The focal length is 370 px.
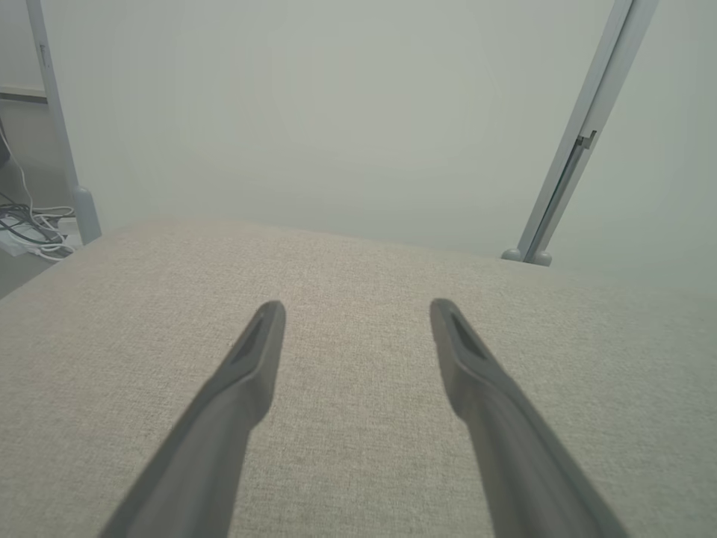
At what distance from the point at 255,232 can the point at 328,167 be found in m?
0.326

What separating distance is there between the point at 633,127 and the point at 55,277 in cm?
89.3

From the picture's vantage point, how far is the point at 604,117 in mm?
656

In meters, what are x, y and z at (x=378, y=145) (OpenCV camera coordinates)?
(0.037, -0.233, 0.697)

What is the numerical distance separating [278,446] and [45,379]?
0.501 ft

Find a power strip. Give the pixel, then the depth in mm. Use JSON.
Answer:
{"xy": [13, 225], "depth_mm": 1041}

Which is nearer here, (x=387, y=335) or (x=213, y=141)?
(x=387, y=335)

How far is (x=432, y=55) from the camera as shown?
24.04 inches

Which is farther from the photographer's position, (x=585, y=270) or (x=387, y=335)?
(x=585, y=270)

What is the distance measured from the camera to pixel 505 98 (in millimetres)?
643

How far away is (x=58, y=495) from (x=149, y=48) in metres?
0.691

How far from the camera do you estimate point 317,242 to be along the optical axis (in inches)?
17.16

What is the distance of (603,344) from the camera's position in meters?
0.314

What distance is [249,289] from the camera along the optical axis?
0.325 metres

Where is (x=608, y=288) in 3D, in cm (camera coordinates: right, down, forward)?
(28.9, 2.2, 42.2)

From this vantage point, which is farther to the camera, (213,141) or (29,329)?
(213,141)

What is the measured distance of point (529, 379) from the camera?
0.264 meters

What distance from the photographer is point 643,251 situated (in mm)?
795
